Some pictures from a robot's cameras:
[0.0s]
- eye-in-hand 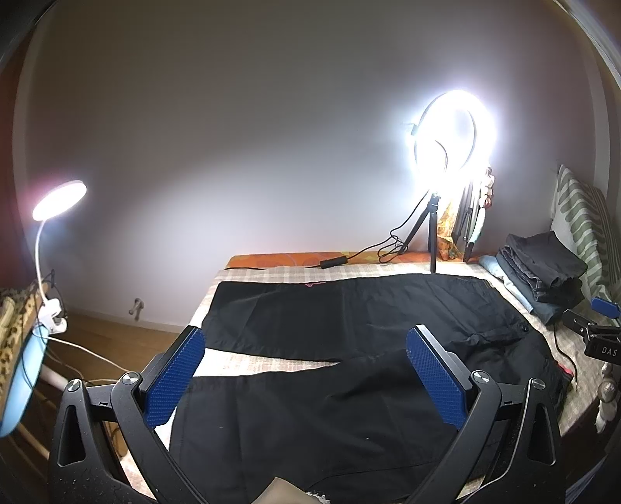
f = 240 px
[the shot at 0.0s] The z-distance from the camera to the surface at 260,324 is 40.2 cm.
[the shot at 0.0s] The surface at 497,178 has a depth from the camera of 54.6 cm.
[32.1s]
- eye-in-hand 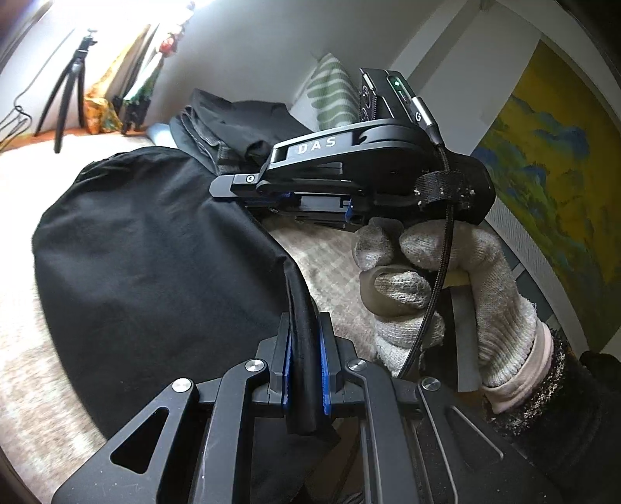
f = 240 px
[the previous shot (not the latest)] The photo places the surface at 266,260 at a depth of 63.3 cm.
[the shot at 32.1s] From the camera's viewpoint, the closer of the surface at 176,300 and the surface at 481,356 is the surface at 481,356.
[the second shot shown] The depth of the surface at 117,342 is 10.0 cm.
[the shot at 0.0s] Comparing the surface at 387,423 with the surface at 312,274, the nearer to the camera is the surface at 387,423.
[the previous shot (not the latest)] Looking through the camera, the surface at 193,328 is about 10.1 cm away.
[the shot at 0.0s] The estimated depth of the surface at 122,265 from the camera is 70.9 cm.
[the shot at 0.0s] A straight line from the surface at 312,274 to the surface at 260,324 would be 19.8 cm long.
